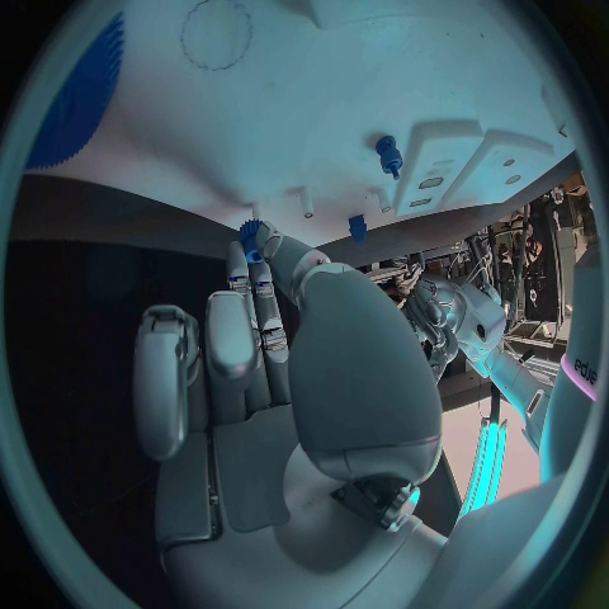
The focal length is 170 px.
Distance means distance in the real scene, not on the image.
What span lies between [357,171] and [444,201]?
0.466 feet

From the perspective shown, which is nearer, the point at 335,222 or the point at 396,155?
the point at 396,155

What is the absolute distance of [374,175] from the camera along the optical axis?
11.5 cm

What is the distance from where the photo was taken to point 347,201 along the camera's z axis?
0.493 feet

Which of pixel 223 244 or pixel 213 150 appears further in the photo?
pixel 223 244

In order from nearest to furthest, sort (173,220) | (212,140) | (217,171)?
(212,140) < (217,171) < (173,220)

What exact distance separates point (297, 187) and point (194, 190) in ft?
0.24

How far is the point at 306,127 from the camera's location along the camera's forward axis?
70mm

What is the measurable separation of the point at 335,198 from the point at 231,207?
0.298 ft

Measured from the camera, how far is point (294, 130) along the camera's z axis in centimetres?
7.0

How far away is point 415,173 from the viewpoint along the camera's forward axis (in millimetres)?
99

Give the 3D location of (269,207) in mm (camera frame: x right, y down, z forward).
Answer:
(-26, -67, 137)

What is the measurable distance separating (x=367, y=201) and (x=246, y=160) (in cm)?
12.4

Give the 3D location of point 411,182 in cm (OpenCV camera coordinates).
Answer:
(9.3, -8.1, 11.1)

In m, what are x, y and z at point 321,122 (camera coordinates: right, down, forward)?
(0.011, -0.073, 0.068)

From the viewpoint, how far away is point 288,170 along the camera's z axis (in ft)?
0.33

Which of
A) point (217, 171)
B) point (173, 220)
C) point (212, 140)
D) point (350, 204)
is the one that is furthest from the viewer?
point (350, 204)

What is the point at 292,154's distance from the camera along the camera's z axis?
0.09m

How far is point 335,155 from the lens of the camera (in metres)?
0.09

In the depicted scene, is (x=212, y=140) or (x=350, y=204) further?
(x=350, y=204)

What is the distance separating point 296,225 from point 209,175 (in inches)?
4.36

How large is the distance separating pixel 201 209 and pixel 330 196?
0.11 m

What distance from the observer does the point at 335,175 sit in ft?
0.37
